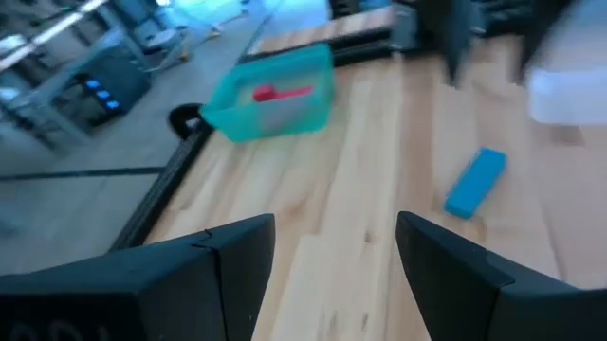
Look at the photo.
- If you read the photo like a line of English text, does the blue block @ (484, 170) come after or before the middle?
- after
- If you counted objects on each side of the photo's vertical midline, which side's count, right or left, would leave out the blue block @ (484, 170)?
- left
